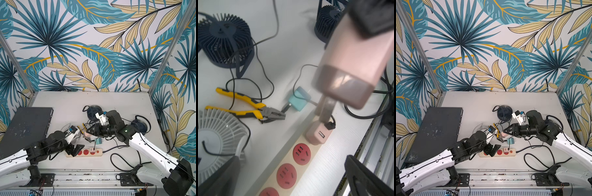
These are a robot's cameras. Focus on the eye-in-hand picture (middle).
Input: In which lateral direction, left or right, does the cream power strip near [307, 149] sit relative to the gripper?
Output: Right.
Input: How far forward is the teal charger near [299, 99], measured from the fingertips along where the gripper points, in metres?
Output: Around 0.171 metres.
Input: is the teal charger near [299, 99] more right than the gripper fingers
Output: Yes.
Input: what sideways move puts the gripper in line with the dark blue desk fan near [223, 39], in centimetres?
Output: 15.9 centimetres left.
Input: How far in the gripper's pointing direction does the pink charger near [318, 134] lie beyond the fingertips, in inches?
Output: Around 3.2 inches.
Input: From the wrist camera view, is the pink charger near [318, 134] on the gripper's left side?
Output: No.
